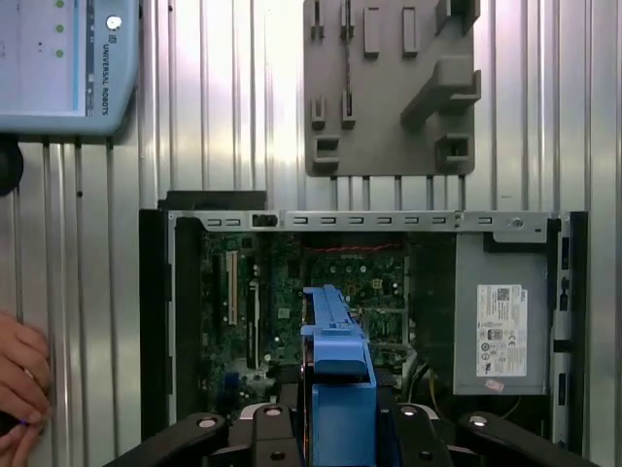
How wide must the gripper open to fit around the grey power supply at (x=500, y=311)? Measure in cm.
7.9

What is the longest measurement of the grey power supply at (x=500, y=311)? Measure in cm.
11.8

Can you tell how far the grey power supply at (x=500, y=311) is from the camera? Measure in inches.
12.7

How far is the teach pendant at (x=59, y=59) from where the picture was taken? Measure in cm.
44.6

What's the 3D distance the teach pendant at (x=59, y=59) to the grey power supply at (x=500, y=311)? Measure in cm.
54.1

